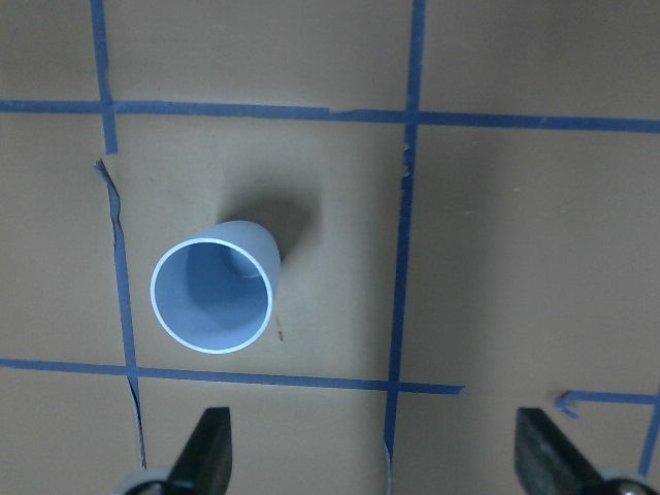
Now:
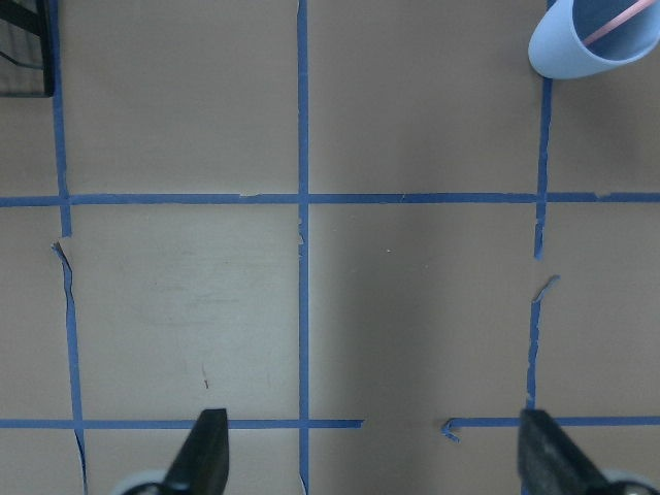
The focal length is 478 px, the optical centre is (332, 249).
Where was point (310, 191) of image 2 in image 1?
[422, 108]
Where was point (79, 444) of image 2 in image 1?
[134, 393]
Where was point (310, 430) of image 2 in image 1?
[400, 394]
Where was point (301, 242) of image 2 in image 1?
[406, 174]
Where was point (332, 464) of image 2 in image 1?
[420, 431]
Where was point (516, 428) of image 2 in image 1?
[642, 405]
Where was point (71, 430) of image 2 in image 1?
[124, 377]
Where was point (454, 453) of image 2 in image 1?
[563, 427]
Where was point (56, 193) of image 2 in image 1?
[96, 97]
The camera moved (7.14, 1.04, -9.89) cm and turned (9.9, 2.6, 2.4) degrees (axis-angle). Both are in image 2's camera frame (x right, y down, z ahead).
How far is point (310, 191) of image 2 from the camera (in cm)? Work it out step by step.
In image 1: (422, 108)
Lens distortion: small
Corrected for the turn = (422, 108) rotated by (-9.9, -2.6, -2.4) degrees = (393, 192)
Parallax in x = 393 - 310 = 83 px
Pixels from centre = 393 - 332 = 61 px
Depth = (focal length * move right - pixels from centre * move ahead) / parallax = (478 * 7.14 - 61 * (-9.89)) / 83 = (3412.92 - (-603.29)) / 83 = 4016.21 / 83 = 48.4 cm
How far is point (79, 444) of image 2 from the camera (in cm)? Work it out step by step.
In image 1: (134, 393)
Lens distortion: small
Corrected for the turn = (134, 393) rotated by (-9.9, -2.6, -2.4) degrees = (101, 503)
Parallax in y = 503 - 444 = 59 px
Pixels from centre = 503 - 249 = 254 px
Depth = (focal length * move down - pixels from centre * move ahead) / parallax = (478 * 1.04 - 254 * (-9.89)) / 59 = (497.12 - (-2512.06)) / 59 = 3009.18 / 59 = 51.0 cm
